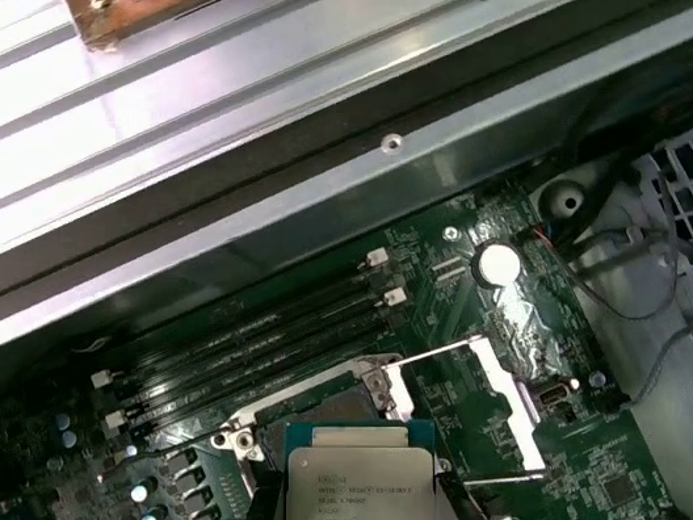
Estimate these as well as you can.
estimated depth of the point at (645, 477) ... 0.252 m
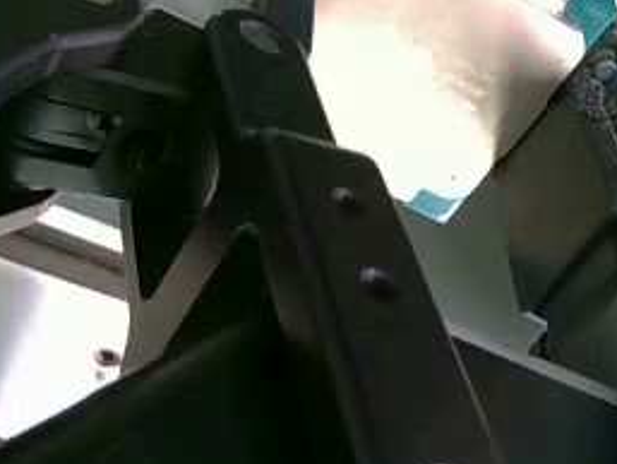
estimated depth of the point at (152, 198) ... 0.110 m
